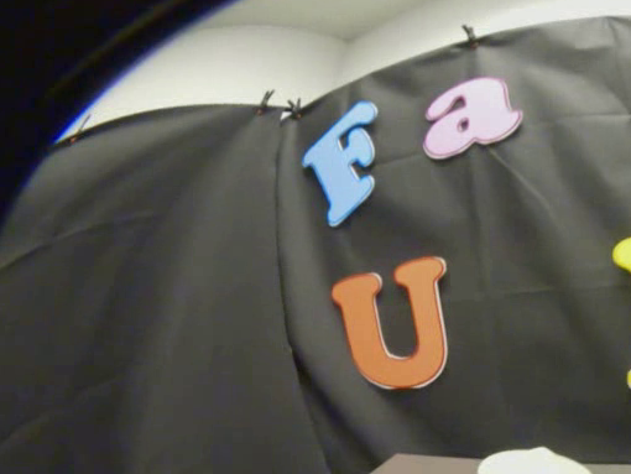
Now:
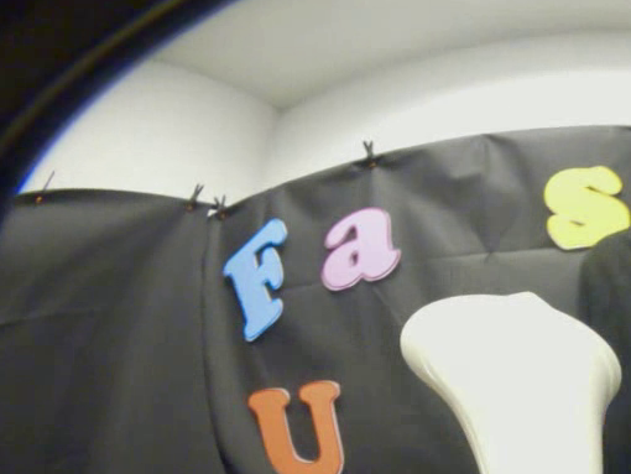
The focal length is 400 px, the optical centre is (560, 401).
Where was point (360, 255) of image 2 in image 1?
[471, 121]
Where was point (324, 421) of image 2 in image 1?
[425, 305]
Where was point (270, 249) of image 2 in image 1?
[358, 130]
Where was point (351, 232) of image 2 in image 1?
[458, 101]
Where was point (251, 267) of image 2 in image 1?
[335, 151]
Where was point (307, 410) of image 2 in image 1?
[404, 294]
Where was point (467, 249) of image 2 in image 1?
[605, 110]
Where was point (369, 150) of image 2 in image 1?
[469, 33]
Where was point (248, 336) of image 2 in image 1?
[331, 220]
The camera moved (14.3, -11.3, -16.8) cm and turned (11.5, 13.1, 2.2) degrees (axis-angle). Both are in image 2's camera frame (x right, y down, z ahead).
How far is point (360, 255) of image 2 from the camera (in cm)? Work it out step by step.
In image 1: (471, 121)
Lens distortion: too large to triangulate
Depth by eye: about 81.0 cm
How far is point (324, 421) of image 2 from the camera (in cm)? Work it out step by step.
In image 1: (425, 305)
Lens distortion: too large to triangulate
Depth by eye: about 86.3 cm
